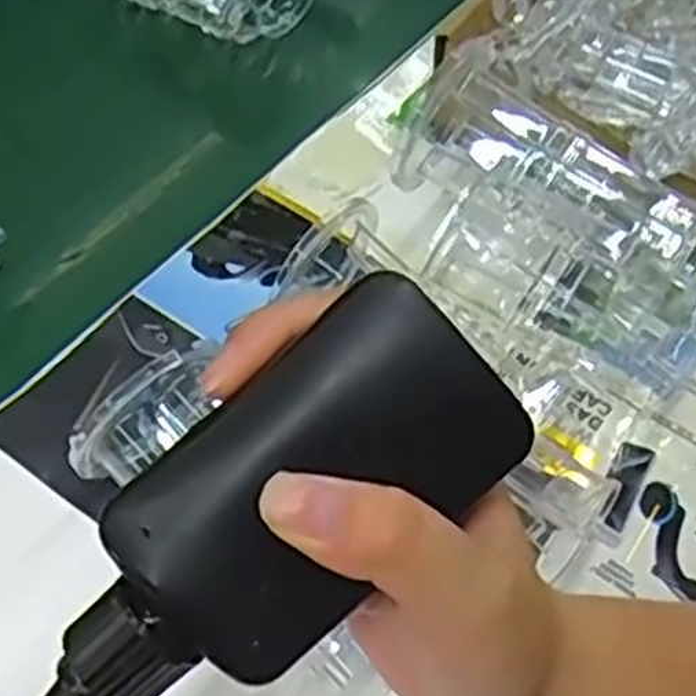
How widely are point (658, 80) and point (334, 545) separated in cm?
36.3

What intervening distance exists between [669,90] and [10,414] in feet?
1.135

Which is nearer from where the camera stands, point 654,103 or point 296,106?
point 654,103

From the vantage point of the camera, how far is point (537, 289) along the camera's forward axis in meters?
0.438

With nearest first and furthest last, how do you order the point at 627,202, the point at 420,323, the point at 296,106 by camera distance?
the point at 420,323, the point at 627,202, the point at 296,106

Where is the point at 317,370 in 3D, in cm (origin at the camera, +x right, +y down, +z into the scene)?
(-0.7, 0.5, 21.1)

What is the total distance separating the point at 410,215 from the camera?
478 millimetres

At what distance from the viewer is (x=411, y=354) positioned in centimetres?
21.2

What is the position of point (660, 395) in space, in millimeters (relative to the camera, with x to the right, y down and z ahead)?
(145, 22, 440)

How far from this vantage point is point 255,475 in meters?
0.211

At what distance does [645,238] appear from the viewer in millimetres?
408

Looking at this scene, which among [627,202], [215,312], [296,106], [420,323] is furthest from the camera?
[296,106]

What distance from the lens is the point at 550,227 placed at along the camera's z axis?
424 mm

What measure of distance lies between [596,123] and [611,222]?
10.1 cm

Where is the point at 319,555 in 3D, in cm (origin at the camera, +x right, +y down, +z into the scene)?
(-0.6, 4.4, 20.5)

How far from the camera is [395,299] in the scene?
21.1 cm

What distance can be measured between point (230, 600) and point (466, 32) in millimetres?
382

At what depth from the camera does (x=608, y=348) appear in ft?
1.437

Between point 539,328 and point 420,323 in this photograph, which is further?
point 539,328

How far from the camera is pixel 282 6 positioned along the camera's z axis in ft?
1.885

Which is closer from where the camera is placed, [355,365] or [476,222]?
[355,365]

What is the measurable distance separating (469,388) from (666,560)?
0.223m

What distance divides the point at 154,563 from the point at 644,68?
38.5cm
